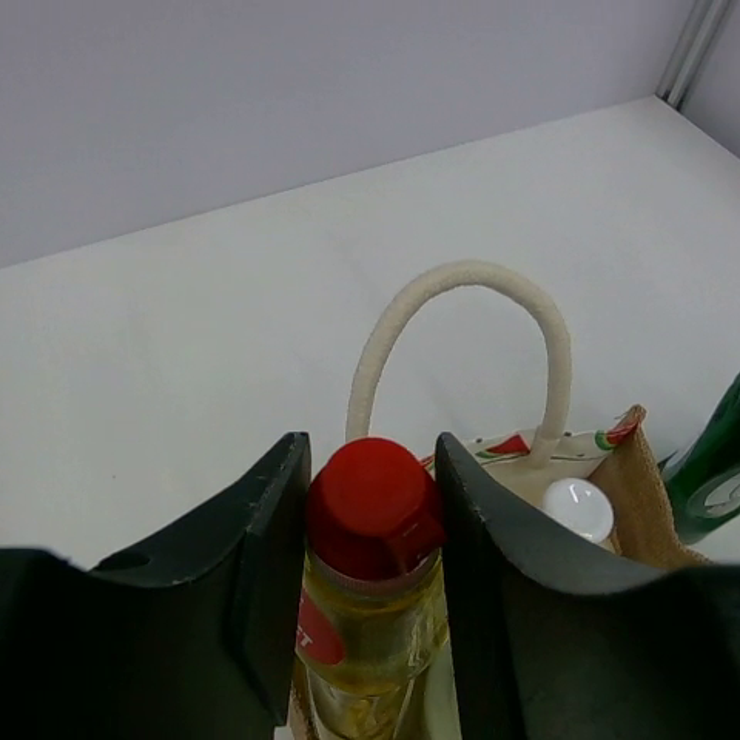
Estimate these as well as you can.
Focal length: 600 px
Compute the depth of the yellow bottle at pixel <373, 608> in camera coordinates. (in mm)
137 mm.
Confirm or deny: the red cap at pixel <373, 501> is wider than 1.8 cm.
Yep.
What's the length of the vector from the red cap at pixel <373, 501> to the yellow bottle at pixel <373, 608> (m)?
0.030 m.
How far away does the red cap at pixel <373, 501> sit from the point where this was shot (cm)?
12.4 cm.
